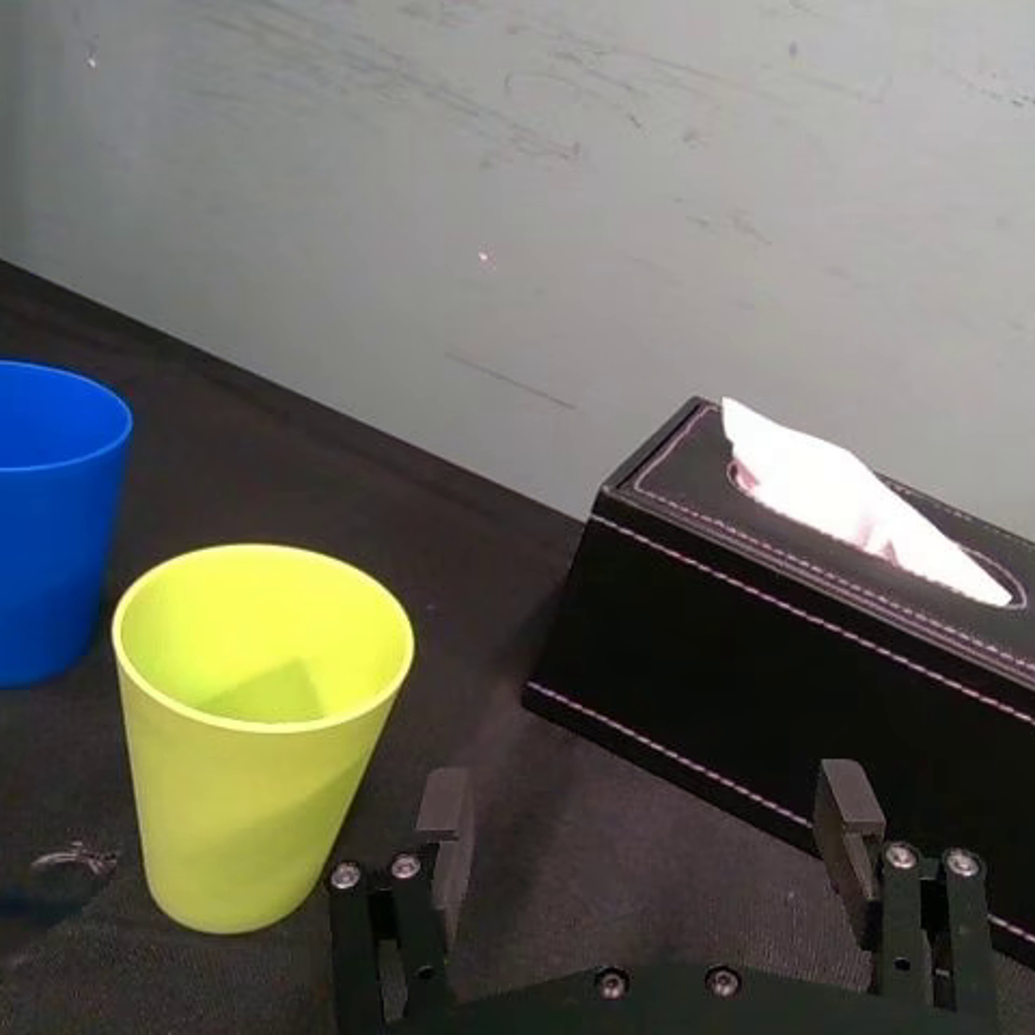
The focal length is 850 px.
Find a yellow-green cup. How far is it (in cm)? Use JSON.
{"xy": [264, 656], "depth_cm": 22.1}
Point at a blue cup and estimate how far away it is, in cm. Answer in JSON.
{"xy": [9, 507], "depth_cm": 21.3}
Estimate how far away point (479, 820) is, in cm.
26.6
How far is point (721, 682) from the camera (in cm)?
28.1
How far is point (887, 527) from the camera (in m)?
0.302
